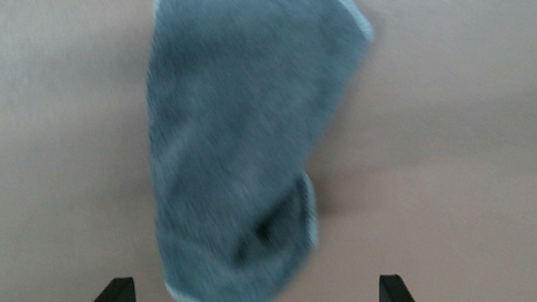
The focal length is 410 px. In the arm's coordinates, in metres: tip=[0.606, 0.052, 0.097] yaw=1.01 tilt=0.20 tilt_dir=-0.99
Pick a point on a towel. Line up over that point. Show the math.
Towel: at (260, 38)
Spot straight below the gripper: (277, 194)
Error right in the image ≈ -0.010 m
Error up in the image ≈ 0.087 m
Image right, in the arm's axes = (cos(yaw), sin(yaw)) = (cos(1.01), sin(1.01)) = (0.532, 0.847)
Image up, in the arm's axes = (-sin(yaw), cos(yaw)) = (-0.847, 0.532)
Move = error right * image right + error up * image up = -0.010 * (0.532, 0.847) + 0.087 * (-0.847, 0.532) = (-0.079, 0.038) m
Target = tip + move = (0.606, 0.052) + (-0.079, 0.038) = (0.527, 0.090) m
Length of the move = sqrt((-0.079)^2 + 0.038^2) = 0.088 m
Lined up to begin with (within 0.02 m)? 0.088 >= 0.02, so no
